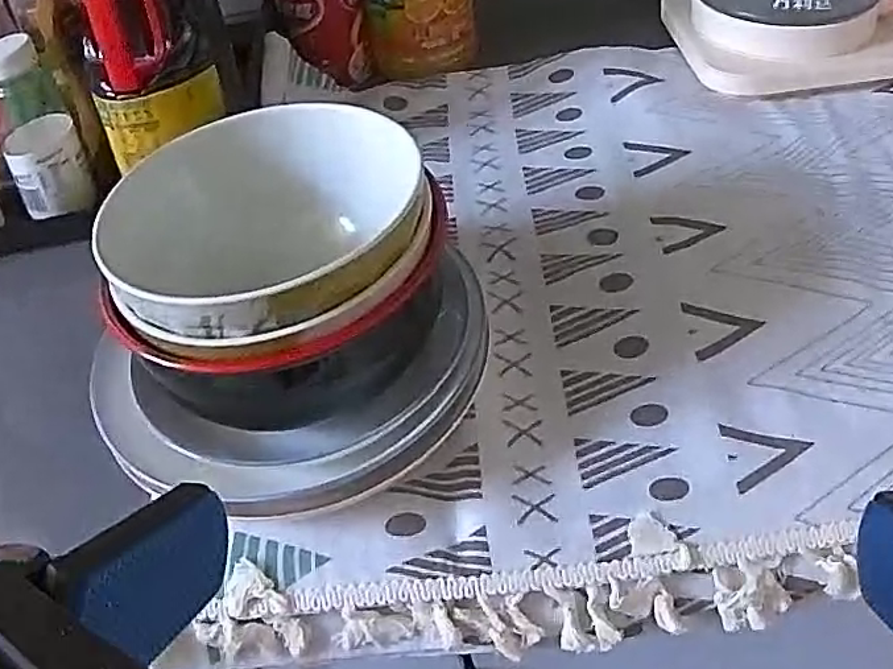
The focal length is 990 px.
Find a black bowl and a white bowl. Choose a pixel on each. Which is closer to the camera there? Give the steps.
Black bowl: at (286, 397), depth ≈ 40.1 cm
White bowl: at (264, 218), depth ≈ 47.4 cm
Depths: 40.1 < 47.4
Closer to the camera: black bowl
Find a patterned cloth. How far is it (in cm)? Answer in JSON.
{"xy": [756, 319], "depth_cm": 50.6}
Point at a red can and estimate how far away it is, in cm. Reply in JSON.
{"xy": [323, 4], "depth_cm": 69.5}
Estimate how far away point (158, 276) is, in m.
0.43
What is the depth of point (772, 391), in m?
0.47
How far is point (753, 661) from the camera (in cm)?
45.2
